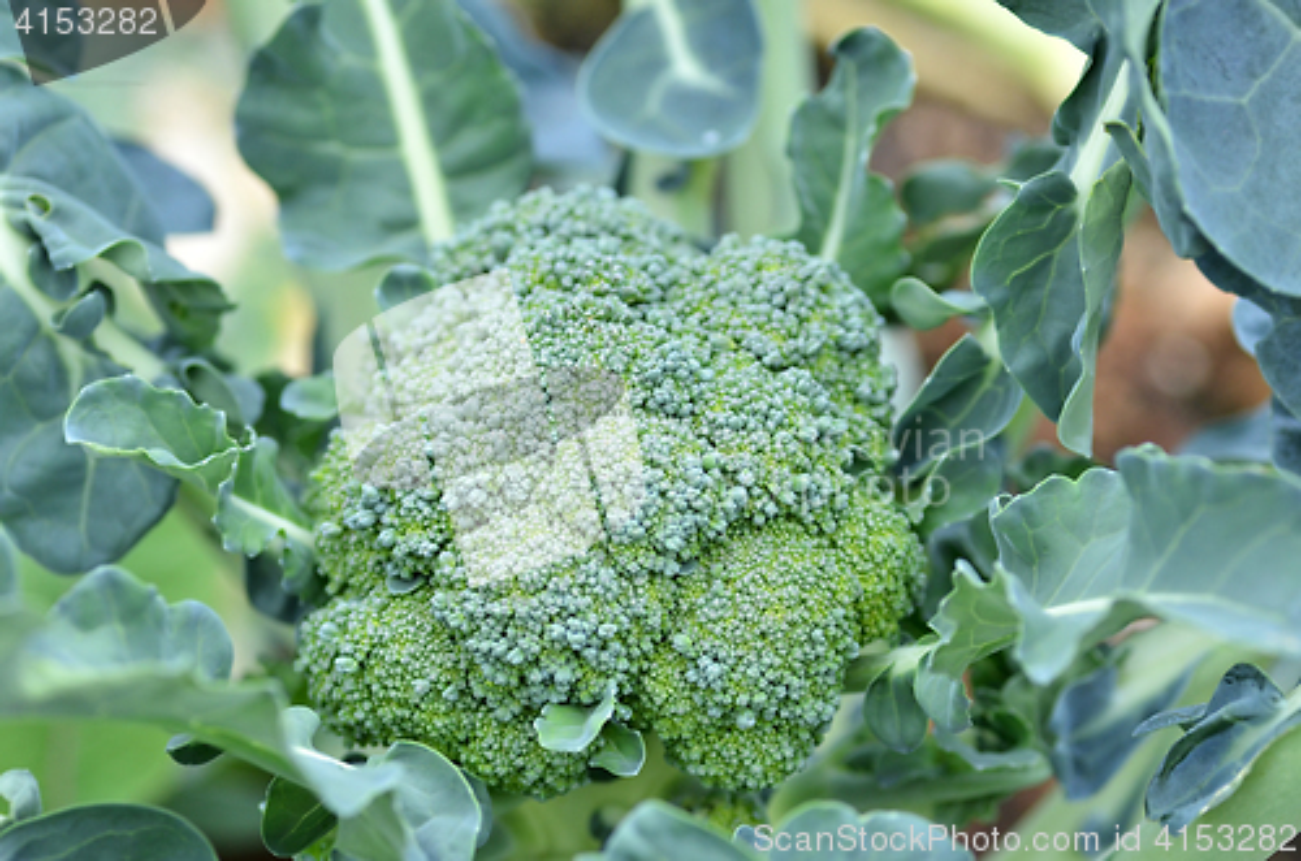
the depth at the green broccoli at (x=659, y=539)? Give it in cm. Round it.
30 cm.
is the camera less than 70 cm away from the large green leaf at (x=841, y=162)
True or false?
True.
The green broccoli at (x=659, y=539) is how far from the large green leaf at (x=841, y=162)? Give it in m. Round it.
0.12 m.
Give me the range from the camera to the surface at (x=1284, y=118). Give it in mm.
280 mm.
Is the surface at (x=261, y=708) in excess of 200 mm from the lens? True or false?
True.
